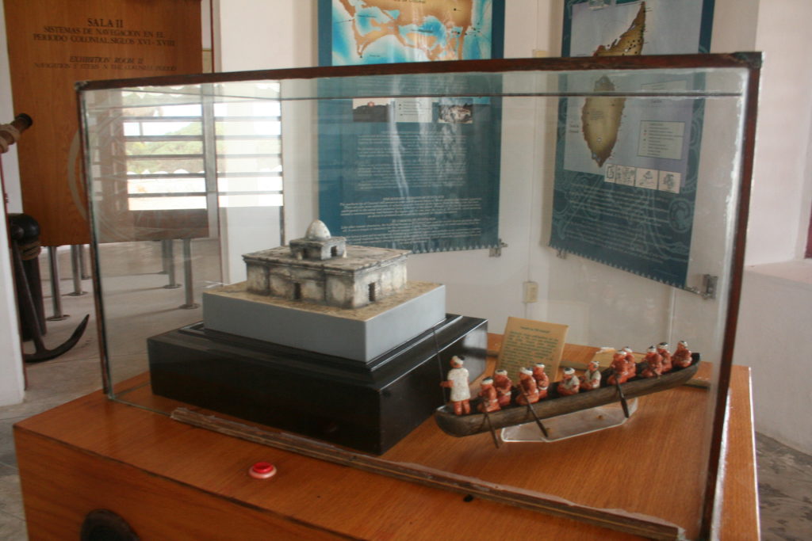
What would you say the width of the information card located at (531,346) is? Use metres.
0.109 metres
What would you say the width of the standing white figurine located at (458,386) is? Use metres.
0.040 metres
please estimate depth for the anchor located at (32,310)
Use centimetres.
345.3 centimetres
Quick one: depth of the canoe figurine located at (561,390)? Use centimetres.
158.5 centimetres
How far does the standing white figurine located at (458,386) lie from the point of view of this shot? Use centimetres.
156.1 centimetres
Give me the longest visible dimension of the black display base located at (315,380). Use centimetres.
53.7 centimetres
